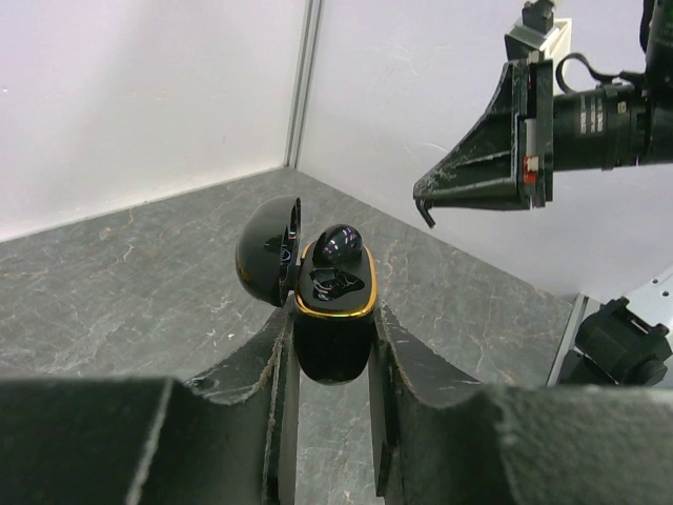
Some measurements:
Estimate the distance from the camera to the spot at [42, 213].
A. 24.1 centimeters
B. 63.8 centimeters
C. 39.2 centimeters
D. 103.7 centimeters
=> B
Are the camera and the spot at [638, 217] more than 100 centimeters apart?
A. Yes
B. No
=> B
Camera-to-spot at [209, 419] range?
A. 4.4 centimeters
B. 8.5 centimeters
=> A
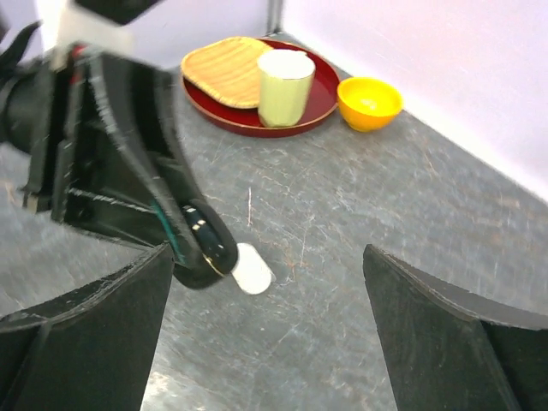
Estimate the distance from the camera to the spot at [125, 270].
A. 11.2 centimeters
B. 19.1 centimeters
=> A
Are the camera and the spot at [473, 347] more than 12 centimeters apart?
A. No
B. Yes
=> A
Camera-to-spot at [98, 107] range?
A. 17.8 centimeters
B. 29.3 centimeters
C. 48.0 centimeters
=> A
